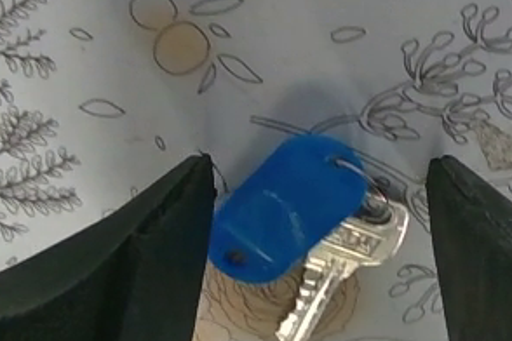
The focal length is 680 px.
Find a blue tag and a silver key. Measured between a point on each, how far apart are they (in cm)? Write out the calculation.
Blue tag: pixel (302, 192), depth ≈ 14.9 cm
Silver key: pixel (366, 239), depth ≈ 16.0 cm
Offset in the image plane ≈ 2.0 cm
Depth offset = 16.0 − 14.9 = 1.1 cm
Distance = √(offset in the image plane² + depth offset²) = √(2.0² + 1.1²) = 2.3 cm
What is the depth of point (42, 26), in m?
0.145
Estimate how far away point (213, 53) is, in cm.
14.5
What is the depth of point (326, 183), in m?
0.148
